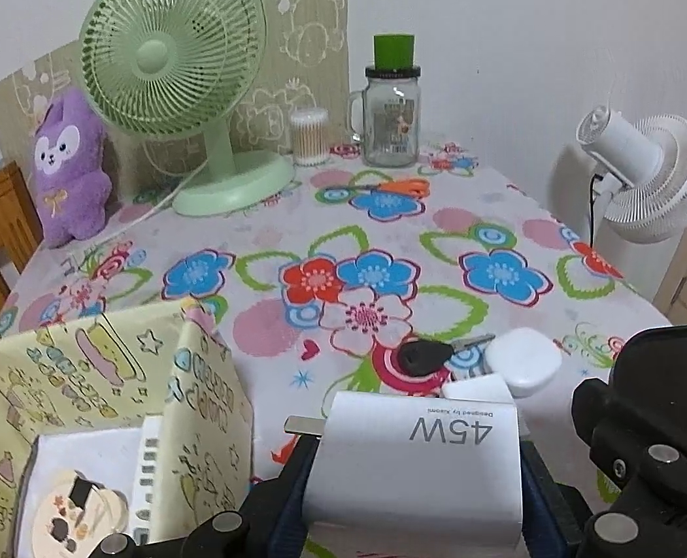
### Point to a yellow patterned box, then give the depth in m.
(76, 381), 0.199 meters

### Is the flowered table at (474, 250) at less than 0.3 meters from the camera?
no

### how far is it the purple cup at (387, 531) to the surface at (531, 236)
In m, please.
I can't spot any purple cup.

